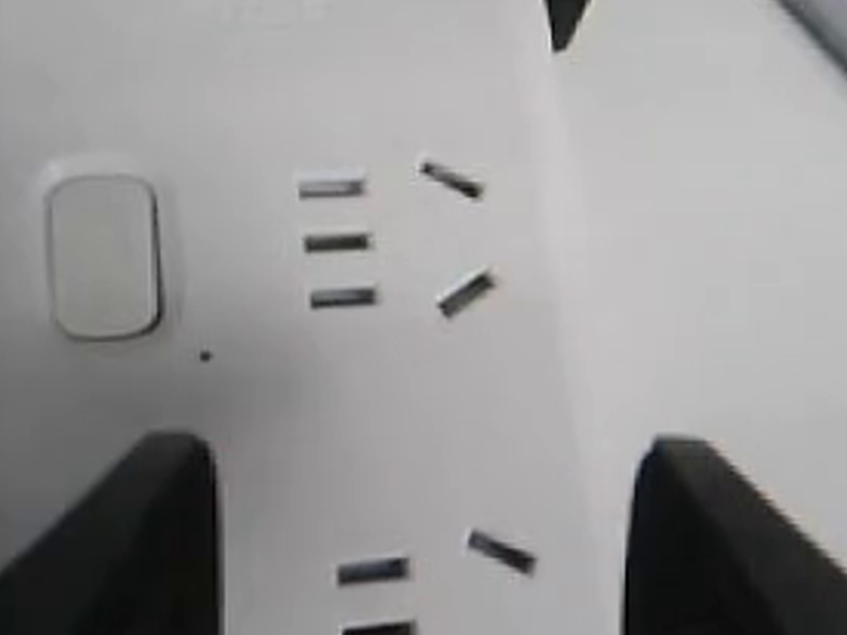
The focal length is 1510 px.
Query: After turning the picture upside down, would the power strip end up nearer the top edge than the switch?
Result: No.
Query: If this photo were cropped to just its left half, would most of the switch survive the crop?
Result: Yes.
Query: If the switch slides left in the image, does the sideways gap between it and the power strip get smaller?
Result: No.
Query: From which side should air be blown at the power strip to move it toward the photo's middle, right or left?
Result: Left.
Query: Trimming the picture strip by strip from its top, does the power strip survive longer than the switch?
Result: No.
